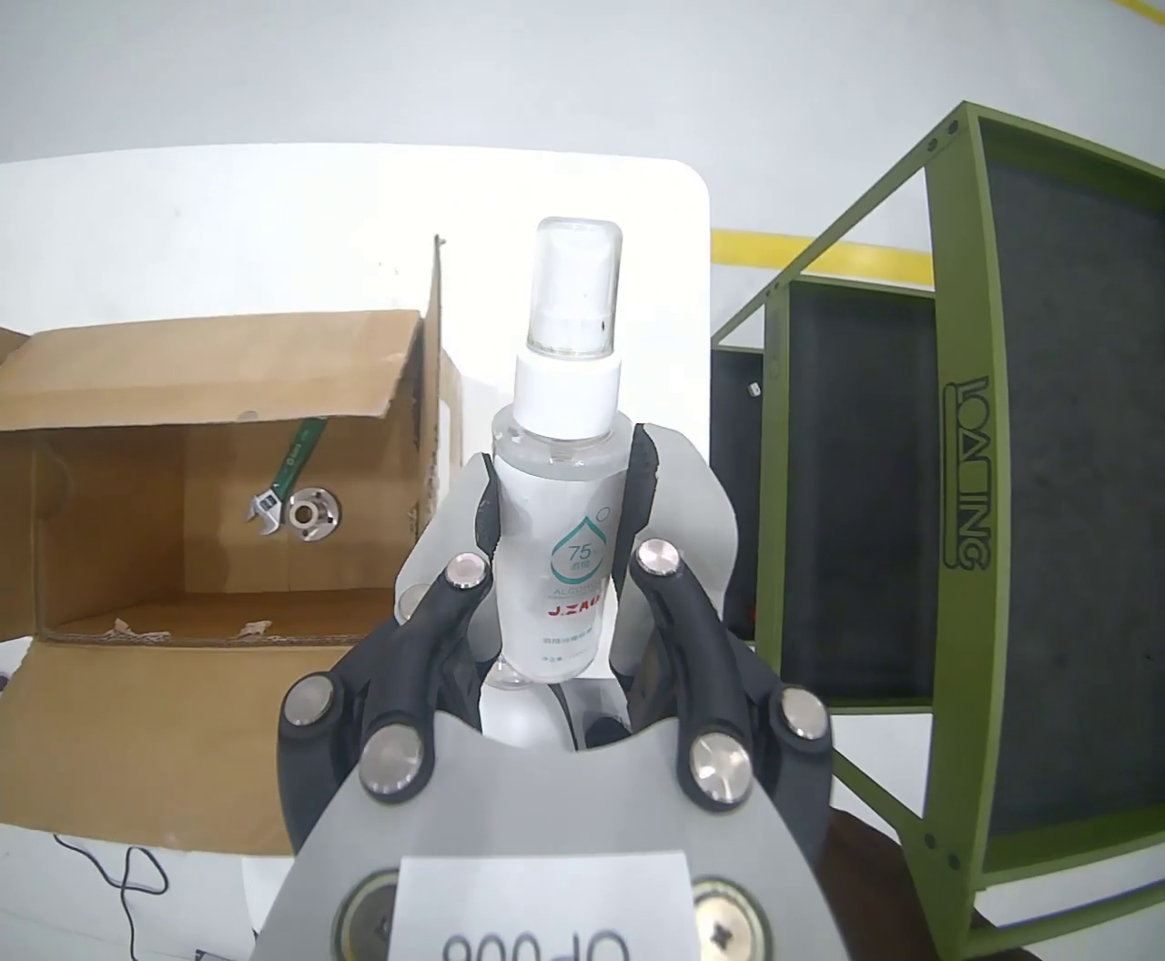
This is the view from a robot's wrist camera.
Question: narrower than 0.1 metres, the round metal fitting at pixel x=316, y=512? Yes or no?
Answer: Yes.

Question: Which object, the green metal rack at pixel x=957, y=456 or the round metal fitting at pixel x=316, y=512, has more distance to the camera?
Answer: The round metal fitting.

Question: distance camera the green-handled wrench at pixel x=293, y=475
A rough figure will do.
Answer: 46 centimetres.

